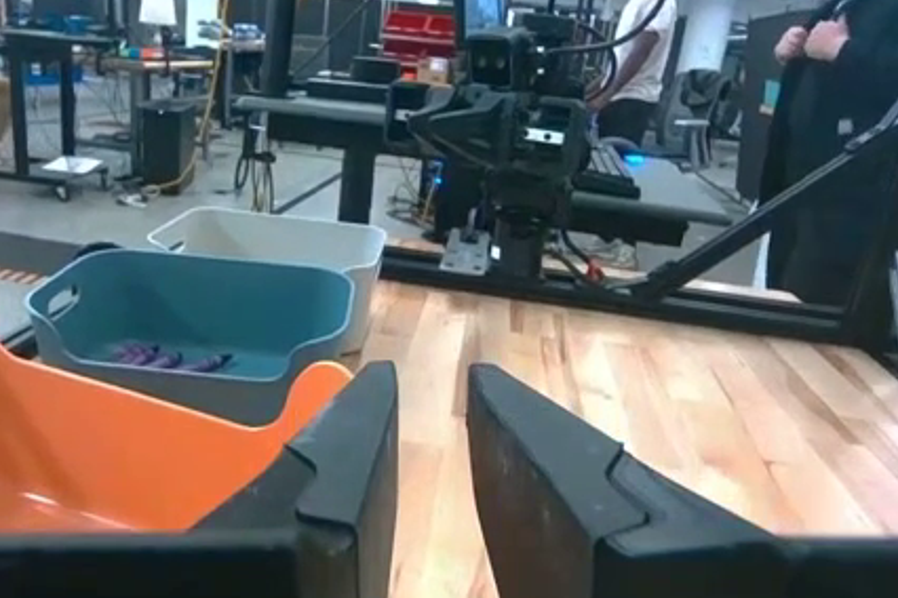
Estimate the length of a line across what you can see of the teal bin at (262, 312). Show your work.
Actual size ≈ 18.4 cm
Edges: (32, 321), (338, 351)
Size in the image = √((338 - 32)² + (351 - 321)²) = 307 px
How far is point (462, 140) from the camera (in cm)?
56.9
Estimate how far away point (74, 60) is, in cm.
409.3
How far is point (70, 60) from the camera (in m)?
3.939
